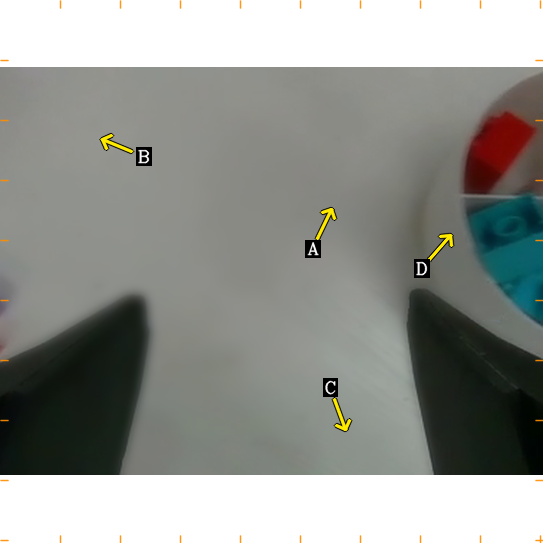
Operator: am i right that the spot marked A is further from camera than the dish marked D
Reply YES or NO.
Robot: YES
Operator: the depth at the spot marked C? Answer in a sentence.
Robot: The camera sees the spot marked C at a depth of 0.332 m.
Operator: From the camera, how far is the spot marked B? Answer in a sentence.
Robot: From where the picture was taken, the spot marked B is about 0.370 m away.
